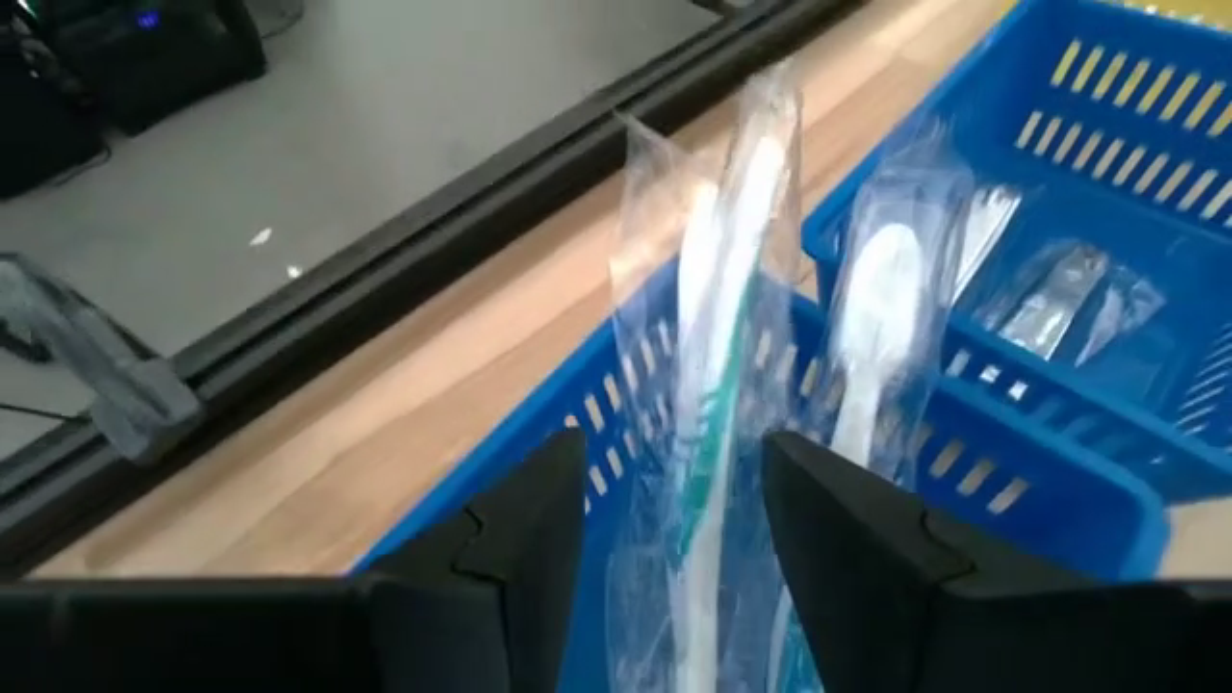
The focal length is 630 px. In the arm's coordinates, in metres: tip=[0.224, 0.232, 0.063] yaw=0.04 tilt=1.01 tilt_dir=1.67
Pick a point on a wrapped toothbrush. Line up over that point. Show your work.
Wrapped toothbrush: pixel (722, 347)
Going straight down, the gripper lands at: (680, 488)
Offset right in the picture ~ 0.011 m
Offset up in the picture ~ 0.027 m
Picture right, in the arm's axes = (cos(yaw), sin(yaw)) = (cos(0.04), sin(0.04)) = (0.999, 0.040)
Picture up, in the arm's axes = (-sin(yaw), cos(yaw)) = (-0.040, 0.999)
Move = offset right * picture right + offset up * picture up = 0.011 * (0.999, 0.040) + 0.027 * (-0.040, 0.999) = (0.010, 0.027) m
New position = tip + move = (0.224, 0.232) + (0.010, 0.027) = (0.234, 0.259) m
Distance to move = sqrt(0.010**2 + 0.027**2) = 0.029 m
Lined up before moving (within 0.02 m)? 0.029 >= 0.02, so no
